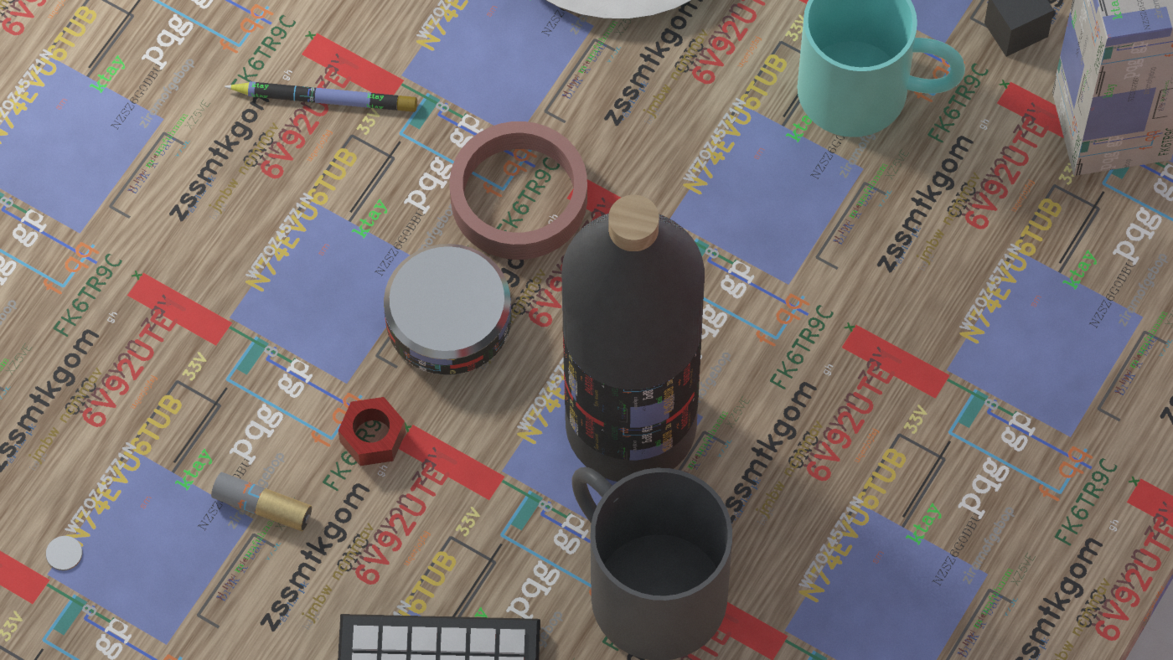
Q1. From the camera, how far is the coin at (x=64, y=553)?
[a] 142 cm
[b] 254 cm
A1. b

Q2. Any idea how far the coin at (x=64, y=553) is from the can at (x=447, y=309)?
[a] 15 cm
[b] 30 cm
[c] 60 cm
[d] 7 cm
A2. b

Q3. Guess how far the can at (x=447, y=309) is from the lens.
[a] 136 cm
[b] 257 cm
[c] 487 cm
A3. b

Q4. depth from camera for the block at (x=1018, y=23)
[a] 266 cm
[b] 127 cm
A4. a

Q5. how far the mug at (x=657, y=559) from the block at (x=1018, y=23)
[a] 46 cm
[b] 17 cm
[c] 28 cm
[d] 11 cm
A5. a

Q6. Say the depth of the mug at (x=657, y=559).
[a] 79 cm
[b] 253 cm
[c] 141 cm
A6. b

Q7. What's the depth of the spot at pixel (x=726, y=565) in this frame?
[a] 242 cm
[b] 346 cm
A7. a

